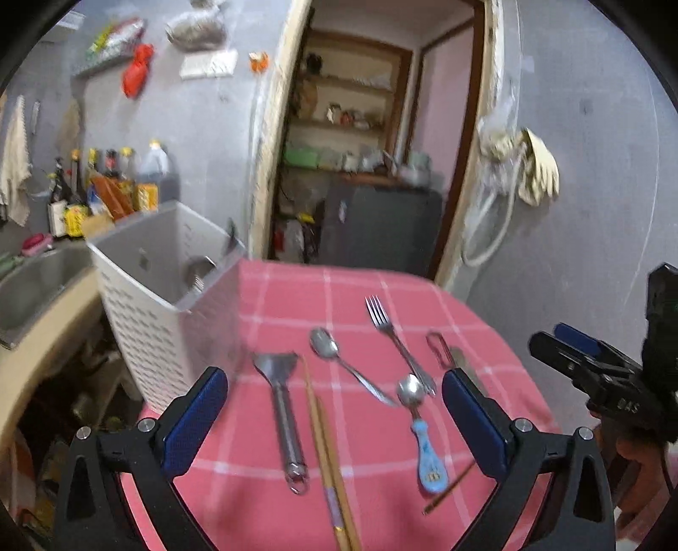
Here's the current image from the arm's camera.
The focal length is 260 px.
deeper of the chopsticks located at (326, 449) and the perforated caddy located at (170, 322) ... chopsticks
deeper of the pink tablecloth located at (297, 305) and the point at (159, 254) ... pink tablecloth located at (297, 305)
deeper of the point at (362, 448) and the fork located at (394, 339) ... fork located at (394, 339)
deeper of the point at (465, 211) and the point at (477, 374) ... point at (465, 211)
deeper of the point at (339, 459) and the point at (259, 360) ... point at (259, 360)
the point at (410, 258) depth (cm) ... 132.0
